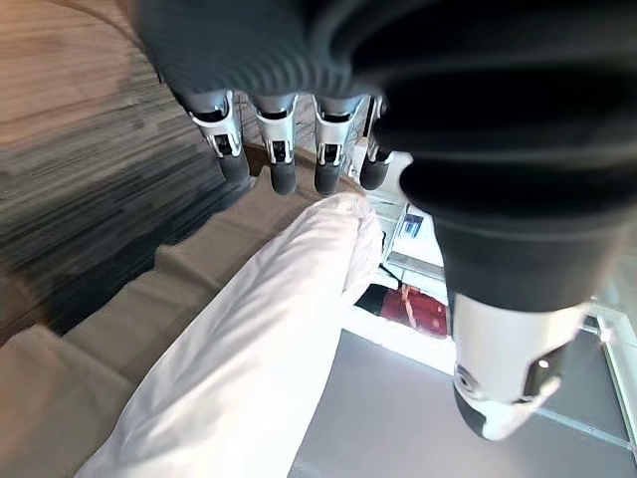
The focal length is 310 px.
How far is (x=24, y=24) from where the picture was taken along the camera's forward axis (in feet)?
1.608

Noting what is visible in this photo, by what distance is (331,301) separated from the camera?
676 mm

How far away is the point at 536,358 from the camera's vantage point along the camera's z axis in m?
0.077

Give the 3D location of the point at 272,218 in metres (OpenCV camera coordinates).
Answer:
(-0.136, -0.097, 0.810)

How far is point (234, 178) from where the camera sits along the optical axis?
0.180m

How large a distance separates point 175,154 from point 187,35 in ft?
2.938

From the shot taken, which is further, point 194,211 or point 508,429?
point 194,211

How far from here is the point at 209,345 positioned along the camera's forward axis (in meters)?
0.480

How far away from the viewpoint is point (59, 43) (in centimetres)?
54.3

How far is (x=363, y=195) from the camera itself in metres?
0.960

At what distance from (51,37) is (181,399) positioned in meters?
0.645

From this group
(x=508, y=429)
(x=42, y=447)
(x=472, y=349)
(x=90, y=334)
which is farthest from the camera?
(x=90, y=334)

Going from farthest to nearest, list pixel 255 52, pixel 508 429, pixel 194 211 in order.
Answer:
pixel 194 211, pixel 508 429, pixel 255 52

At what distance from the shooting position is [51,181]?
598 millimetres

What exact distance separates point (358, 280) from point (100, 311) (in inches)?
22.19

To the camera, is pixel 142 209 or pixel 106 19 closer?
pixel 106 19

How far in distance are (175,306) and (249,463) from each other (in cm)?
28.9

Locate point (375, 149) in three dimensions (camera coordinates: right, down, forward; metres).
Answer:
(0.022, -0.046, 0.136)

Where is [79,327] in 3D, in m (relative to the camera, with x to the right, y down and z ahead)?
(-0.406, 0.118, 0.517)

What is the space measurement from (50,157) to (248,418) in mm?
599

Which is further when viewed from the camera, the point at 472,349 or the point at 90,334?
the point at 90,334

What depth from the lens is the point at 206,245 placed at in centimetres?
69.1

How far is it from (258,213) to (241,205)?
56 mm
